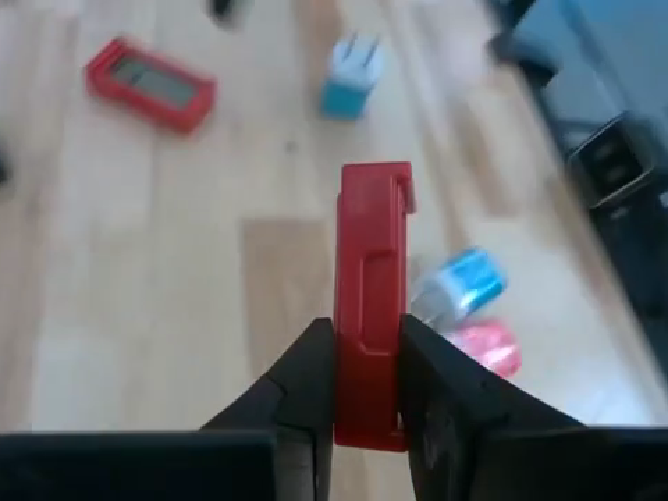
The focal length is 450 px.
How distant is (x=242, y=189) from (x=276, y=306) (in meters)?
0.07

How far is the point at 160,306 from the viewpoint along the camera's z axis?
20.4 centimetres

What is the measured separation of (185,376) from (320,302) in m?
0.07

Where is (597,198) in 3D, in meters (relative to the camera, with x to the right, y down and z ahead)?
(0.170, -0.034, 0.293)

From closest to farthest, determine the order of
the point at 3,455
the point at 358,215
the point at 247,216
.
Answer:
the point at 3,455, the point at 358,215, the point at 247,216

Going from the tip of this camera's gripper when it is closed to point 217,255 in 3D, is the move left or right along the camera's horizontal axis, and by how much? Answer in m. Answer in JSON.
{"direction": "left", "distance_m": 0.066}

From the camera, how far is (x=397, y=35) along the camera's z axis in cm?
34.9

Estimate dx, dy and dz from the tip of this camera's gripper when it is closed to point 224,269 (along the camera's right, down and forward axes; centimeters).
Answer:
(-6.2, -1.1, 11.1)

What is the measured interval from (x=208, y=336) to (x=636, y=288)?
0.26m

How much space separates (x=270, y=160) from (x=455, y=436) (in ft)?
0.71

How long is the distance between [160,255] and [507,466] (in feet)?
0.64

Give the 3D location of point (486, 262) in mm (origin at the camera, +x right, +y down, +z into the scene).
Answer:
(77, 6, 229)

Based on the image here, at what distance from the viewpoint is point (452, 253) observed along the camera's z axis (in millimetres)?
263

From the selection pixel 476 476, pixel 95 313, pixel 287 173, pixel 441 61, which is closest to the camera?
pixel 476 476

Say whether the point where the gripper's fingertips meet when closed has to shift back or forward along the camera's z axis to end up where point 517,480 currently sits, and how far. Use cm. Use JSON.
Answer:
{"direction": "back", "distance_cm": 6.0}

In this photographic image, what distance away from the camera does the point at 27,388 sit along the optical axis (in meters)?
0.17

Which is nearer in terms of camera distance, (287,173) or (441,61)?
(287,173)

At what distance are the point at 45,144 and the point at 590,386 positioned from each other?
1.036 ft

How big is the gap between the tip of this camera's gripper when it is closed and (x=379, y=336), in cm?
1.2

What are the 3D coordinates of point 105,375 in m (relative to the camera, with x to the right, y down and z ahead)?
(-0.096, 0.052, 0.185)

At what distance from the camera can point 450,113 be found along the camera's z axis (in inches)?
12.63

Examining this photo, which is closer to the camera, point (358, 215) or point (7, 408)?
point (358, 215)

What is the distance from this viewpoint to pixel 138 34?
27.9 centimetres

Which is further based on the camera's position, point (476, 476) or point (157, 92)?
point (157, 92)

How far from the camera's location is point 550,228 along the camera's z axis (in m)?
0.29

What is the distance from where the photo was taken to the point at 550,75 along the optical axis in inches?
14.81

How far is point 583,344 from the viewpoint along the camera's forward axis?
25.7 centimetres
